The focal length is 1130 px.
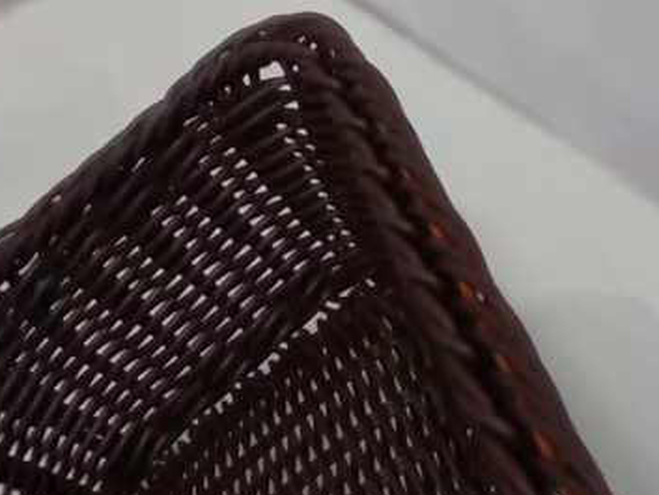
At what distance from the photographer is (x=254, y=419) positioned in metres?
0.48

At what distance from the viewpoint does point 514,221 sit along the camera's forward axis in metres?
0.54

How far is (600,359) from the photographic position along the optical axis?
0.46 metres

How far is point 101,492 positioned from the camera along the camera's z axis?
489 millimetres

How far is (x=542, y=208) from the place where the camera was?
21.09 inches

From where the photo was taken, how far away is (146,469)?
500 mm

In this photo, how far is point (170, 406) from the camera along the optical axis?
0.50 metres

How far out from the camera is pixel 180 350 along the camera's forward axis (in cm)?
49.3
